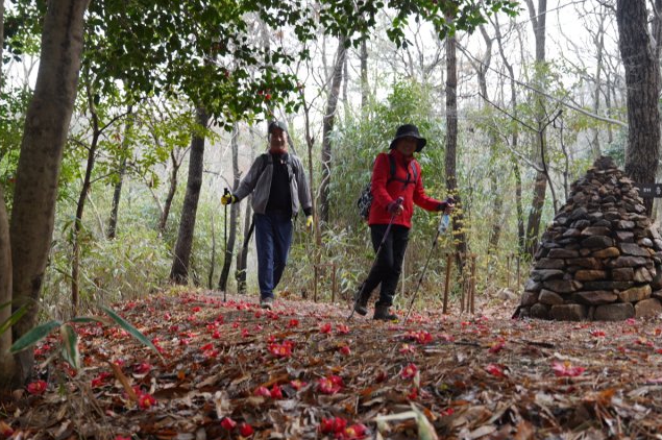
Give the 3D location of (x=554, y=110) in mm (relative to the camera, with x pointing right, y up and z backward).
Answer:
(4490, 2210, -11353)

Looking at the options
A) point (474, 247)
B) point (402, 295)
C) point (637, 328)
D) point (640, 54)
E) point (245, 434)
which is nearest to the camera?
point (245, 434)

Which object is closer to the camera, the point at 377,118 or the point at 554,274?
the point at 554,274

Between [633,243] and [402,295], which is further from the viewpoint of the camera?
[402,295]

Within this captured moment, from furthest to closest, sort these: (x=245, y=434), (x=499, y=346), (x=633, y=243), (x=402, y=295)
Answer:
1. (x=402, y=295)
2. (x=633, y=243)
3. (x=499, y=346)
4. (x=245, y=434)

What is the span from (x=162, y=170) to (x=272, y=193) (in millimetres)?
23967

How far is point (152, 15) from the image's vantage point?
148 inches

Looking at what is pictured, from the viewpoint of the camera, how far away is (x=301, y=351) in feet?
8.74

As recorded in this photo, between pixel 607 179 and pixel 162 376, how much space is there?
4.79 metres

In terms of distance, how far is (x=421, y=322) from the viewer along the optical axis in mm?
4202

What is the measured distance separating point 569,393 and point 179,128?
5420 millimetres

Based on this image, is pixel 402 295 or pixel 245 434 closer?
pixel 245 434

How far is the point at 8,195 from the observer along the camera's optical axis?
5662mm

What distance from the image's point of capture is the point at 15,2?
174 inches

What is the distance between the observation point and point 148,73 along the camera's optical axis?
4.06 metres

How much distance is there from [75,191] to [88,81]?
613 cm

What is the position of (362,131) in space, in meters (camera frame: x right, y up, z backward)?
(0.61, 1.75, -10.99)

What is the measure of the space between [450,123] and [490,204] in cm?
348

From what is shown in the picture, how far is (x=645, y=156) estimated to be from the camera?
6.39m

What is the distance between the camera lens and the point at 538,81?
1176cm

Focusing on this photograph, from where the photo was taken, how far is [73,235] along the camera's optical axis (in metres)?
4.88

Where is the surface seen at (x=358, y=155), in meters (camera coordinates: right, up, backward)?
(0.53, 1.27, -10.94)

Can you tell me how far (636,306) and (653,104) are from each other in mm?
2626
